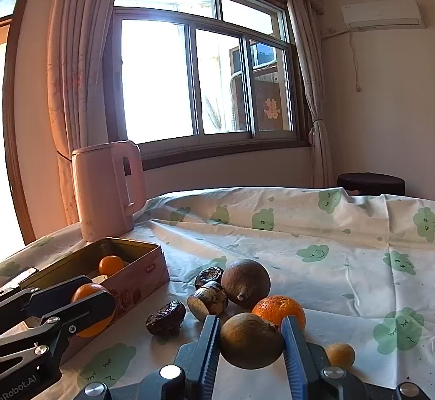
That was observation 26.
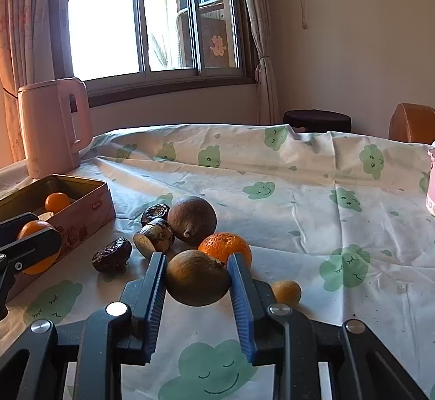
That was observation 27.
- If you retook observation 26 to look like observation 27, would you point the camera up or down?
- Down.
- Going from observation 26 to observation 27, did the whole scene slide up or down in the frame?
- Up.
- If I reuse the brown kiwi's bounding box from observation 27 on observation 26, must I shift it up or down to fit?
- Down.
